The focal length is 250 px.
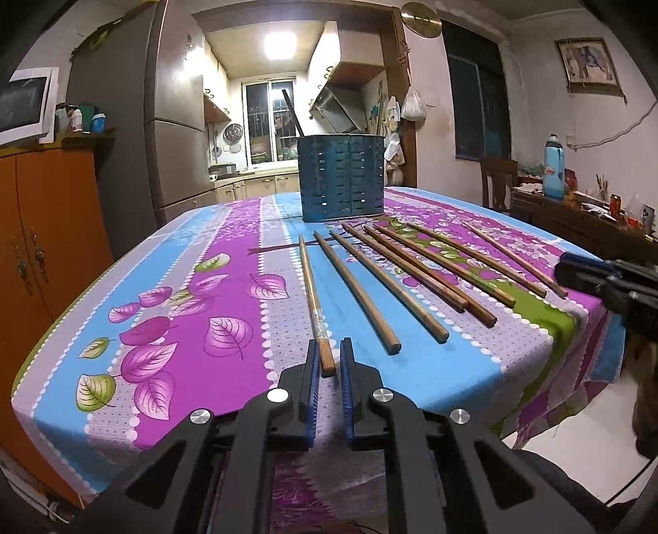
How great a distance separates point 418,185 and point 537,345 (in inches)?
65.98

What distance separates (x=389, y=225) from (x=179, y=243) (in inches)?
13.11

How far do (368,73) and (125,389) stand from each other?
2.377 m

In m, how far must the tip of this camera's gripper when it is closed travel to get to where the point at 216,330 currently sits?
0.079

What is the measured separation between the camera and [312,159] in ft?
1.165

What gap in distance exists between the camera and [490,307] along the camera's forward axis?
6.28 inches

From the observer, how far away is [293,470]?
3.40 inches

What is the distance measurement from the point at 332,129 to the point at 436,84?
1885 mm

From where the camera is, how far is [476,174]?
5.408 feet

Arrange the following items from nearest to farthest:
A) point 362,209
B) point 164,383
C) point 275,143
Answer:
point 164,383, point 362,209, point 275,143

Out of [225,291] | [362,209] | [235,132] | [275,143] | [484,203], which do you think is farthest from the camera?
[275,143]

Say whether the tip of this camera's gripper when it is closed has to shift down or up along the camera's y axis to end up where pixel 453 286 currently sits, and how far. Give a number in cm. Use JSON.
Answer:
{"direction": "up", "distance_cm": 2.9}

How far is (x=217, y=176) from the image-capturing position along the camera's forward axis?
267.1 centimetres

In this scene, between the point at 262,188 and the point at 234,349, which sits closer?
the point at 234,349

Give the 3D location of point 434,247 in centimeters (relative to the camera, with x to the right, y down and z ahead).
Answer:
(12.3, -3.7, 27.4)

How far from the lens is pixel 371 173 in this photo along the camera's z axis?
0.382m

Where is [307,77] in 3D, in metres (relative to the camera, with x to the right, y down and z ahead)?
(-0.292, -2.854, 2.731)

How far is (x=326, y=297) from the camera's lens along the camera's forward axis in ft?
0.619

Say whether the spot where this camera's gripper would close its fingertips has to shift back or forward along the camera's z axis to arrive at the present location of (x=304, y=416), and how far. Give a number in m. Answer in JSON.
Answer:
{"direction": "back", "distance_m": 0.058}

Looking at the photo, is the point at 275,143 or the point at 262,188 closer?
the point at 262,188

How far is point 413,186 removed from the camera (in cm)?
157.5

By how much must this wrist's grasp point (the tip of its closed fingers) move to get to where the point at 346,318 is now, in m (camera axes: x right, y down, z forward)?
(0.012, -0.010, 0.032)

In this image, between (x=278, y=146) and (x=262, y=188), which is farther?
(x=278, y=146)

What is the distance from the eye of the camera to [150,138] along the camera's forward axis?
2.104 feet

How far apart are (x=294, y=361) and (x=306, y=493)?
0.236ft

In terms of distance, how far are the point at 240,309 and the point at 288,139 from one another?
12.447ft

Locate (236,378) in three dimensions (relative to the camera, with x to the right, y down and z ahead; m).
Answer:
(-0.048, 0.052, 0.119)
